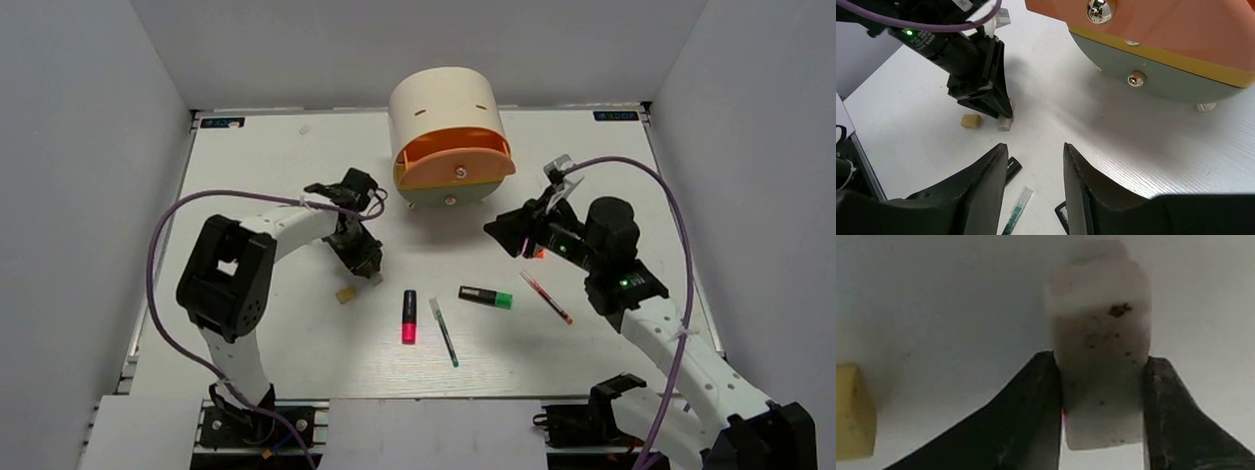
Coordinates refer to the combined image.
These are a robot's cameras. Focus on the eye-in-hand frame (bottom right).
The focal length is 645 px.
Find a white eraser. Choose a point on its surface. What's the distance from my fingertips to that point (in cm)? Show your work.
Where the fingertips would meet: pixel (1103, 370), depth ≈ 14.9 cm
White eraser: pixel (1098, 328), depth ≈ 12.5 cm
Ahead = object depth - fingertip depth = 12.5 - 14.9 = -2.4 cm
Right of the fingertips ≈ 0.0 cm
Down from the fingertips ≈ -1.1 cm
Distance = sqrt(ahead^2 + right^2 + down^2) = sqrt((-2.4)^2 + 0.0^2 + (-1.1)^2) = 2.6 cm
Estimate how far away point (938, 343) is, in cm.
14.6
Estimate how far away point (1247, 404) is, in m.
0.185
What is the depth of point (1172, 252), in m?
0.138
